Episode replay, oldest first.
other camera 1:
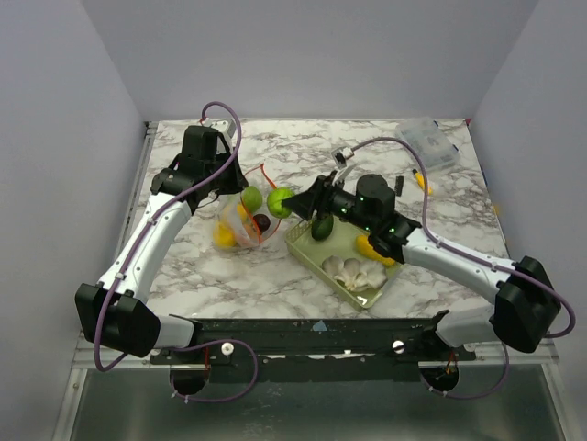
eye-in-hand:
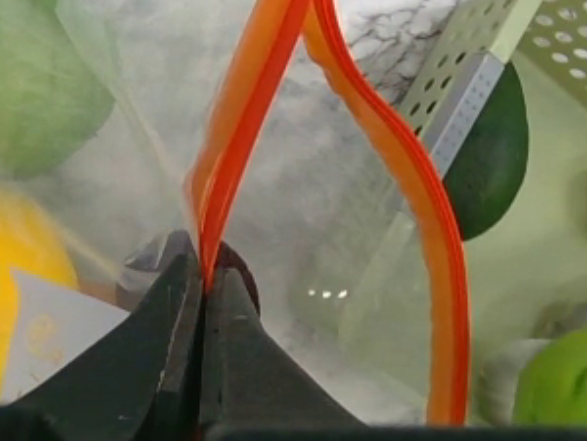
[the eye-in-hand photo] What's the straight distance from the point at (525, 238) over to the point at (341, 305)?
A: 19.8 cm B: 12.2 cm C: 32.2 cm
B
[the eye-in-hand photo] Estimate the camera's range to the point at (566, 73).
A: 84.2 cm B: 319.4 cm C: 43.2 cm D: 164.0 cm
C
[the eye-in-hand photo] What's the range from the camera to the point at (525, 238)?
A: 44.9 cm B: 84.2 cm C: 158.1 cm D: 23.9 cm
A
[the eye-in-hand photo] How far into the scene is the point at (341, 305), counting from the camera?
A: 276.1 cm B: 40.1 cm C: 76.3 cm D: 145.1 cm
B
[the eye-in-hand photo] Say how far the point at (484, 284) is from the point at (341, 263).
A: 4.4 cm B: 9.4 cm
B
